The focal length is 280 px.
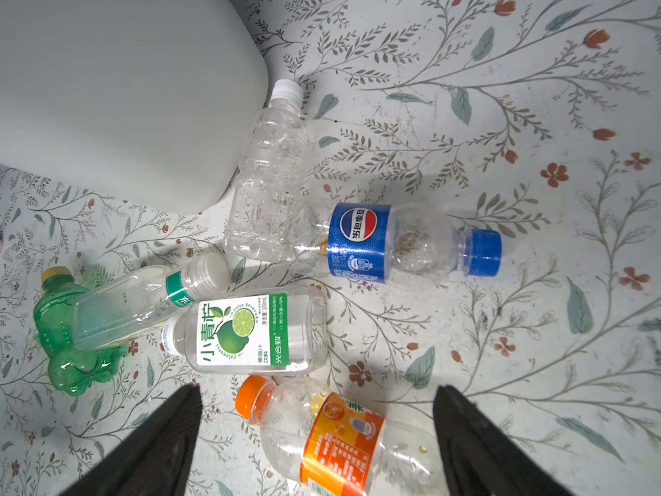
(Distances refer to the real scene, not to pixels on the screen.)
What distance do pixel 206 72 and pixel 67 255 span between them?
378 mm

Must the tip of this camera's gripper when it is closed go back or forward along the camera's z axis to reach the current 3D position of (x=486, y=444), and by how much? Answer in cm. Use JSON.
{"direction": "back", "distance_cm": 2.3}

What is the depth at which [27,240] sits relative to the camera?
0.454m

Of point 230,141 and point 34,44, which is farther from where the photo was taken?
point 230,141

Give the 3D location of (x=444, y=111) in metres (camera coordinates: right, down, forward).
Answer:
(0.100, -0.113, 0.249)

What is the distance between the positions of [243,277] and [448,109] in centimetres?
24.9

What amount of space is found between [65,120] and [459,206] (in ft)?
0.929

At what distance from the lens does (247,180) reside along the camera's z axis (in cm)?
23.4

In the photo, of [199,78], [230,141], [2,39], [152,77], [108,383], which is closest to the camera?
[2,39]

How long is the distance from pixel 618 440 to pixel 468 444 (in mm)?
177

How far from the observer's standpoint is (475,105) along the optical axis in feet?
0.789

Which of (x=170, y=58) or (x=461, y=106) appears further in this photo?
(x=461, y=106)

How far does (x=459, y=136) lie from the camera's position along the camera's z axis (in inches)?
9.48

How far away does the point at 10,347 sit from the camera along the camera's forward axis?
0.417 metres

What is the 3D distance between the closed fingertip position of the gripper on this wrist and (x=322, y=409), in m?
0.115

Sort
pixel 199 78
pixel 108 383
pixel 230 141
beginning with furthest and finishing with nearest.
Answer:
pixel 108 383
pixel 230 141
pixel 199 78

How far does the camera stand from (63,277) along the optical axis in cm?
34.7

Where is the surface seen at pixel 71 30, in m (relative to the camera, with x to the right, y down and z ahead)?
(-0.148, -0.116, 0.149)

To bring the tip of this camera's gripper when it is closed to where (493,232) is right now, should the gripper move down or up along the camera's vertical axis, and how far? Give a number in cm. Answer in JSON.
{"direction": "up", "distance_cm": 5.8}

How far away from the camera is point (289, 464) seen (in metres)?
0.190

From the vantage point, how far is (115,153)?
200mm

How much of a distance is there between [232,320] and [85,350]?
0.189m

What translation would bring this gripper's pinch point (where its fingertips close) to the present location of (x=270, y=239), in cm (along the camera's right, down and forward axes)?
(-4.5, -5.5, 13.5)

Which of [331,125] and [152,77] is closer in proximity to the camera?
[152,77]

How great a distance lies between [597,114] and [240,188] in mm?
278

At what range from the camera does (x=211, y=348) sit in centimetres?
24.1

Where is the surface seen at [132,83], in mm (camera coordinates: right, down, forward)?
(-139, -108, 186)
